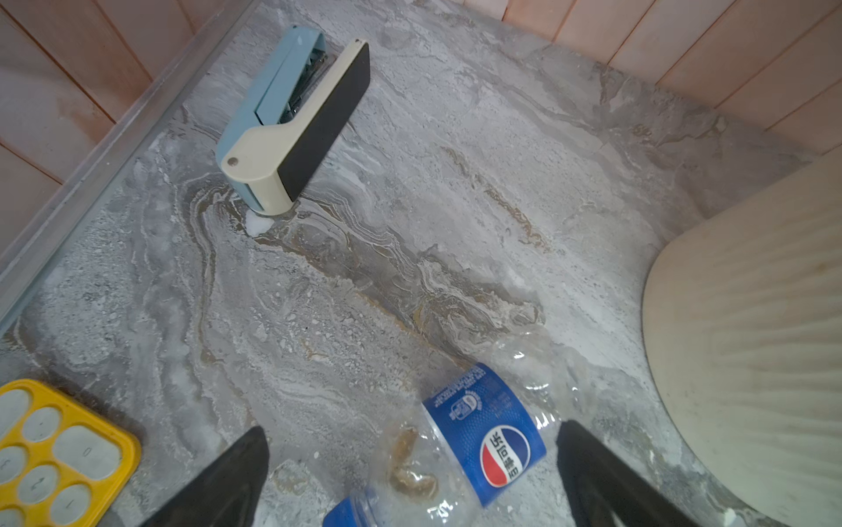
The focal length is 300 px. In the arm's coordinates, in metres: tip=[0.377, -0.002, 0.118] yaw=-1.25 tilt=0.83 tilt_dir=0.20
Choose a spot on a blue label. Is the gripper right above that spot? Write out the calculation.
Blue label: at (483, 421)
Going straight down, the gripper lands at: (388, 416)
Error right in the picture ≈ 0.045 m
Error up in the picture ≈ 0.000 m
Picture right, in the arm's axes = (cos(yaw), sin(yaw)) = (cos(-1.25), sin(-1.25)) = (0.315, -0.949)
Picture up, in the arm's axes = (-sin(yaw), cos(yaw)) = (0.949, 0.315)
Move = error right × picture right + error up × picture up = 0.045 × (0.315, -0.949) + 0.000 × (0.949, 0.315) = (0.014, -0.043) m
New position = tip + move = (0.377, -0.002) + (0.014, -0.043) = (0.391, -0.045) m
Length of the move = √(0.014² + (-0.043)²) = 0.045 m
Lined up (within 0.02 m)? 0.045 ≥ 0.02, so no
